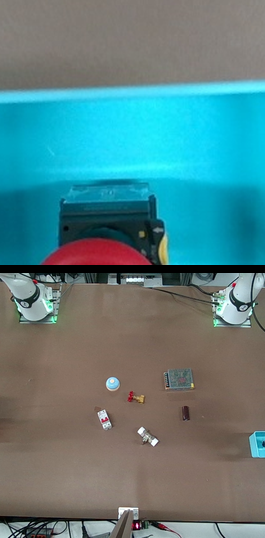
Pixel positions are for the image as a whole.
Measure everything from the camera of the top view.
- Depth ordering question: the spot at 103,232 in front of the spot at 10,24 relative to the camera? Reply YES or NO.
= YES.
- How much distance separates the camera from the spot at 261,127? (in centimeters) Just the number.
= 21.0
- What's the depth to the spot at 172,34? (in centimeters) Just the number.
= 21.5
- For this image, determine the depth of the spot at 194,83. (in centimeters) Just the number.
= 21.8
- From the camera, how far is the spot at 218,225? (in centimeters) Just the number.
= 22.9
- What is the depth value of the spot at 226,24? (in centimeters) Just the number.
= 21.4
